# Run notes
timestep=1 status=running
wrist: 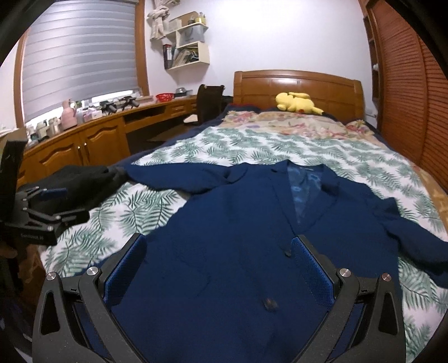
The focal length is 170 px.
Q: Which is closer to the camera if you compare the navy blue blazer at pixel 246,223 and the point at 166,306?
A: The point at 166,306, it seems.
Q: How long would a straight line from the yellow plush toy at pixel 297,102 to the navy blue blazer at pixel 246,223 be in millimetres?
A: Close to 1505 mm.
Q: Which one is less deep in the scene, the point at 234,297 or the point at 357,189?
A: The closer one is the point at 234,297.
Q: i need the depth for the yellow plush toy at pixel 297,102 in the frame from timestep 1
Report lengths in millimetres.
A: 1356 mm, roughly.
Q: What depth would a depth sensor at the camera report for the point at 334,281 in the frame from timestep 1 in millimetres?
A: The camera is 57 mm from the point at 334,281 in the frame from timestep 1.
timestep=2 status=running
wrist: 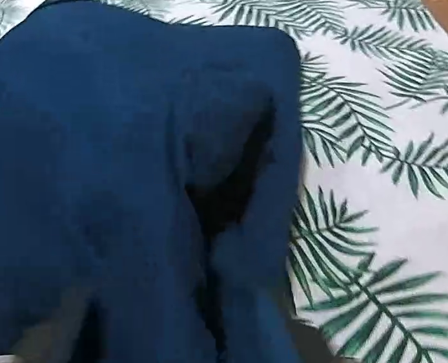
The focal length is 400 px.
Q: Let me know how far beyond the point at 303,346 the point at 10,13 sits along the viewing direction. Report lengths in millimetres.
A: 377 mm farther.
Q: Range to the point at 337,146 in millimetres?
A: Roughly 268 mm from the viewpoint.
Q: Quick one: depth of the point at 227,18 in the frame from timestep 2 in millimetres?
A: 415 mm, roughly.
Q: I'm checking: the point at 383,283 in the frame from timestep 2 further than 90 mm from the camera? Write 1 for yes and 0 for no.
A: 1
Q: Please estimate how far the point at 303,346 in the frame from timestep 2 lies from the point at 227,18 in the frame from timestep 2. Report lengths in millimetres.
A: Approximately 395 mm.
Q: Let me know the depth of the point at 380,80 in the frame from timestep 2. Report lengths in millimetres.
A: I'd estimate 333 mm.
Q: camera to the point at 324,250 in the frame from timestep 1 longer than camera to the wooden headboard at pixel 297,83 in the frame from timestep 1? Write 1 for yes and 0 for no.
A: 0
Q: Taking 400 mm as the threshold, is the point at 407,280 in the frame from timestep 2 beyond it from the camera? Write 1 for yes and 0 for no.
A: 0
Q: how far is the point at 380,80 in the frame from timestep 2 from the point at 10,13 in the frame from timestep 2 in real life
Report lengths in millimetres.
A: Around 478 mm.
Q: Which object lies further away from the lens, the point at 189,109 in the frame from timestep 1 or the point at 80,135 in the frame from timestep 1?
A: The point at 189,109 in the frame from timestep 1 is more distant.
